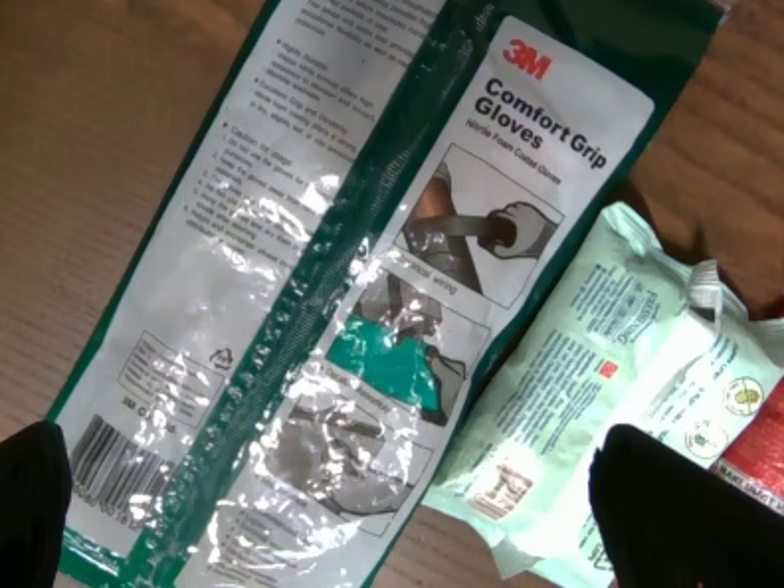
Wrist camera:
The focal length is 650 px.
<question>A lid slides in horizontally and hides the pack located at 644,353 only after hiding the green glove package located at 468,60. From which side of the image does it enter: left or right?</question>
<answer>left</answer>
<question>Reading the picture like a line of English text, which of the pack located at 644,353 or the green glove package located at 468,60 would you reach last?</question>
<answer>the pack</answer>
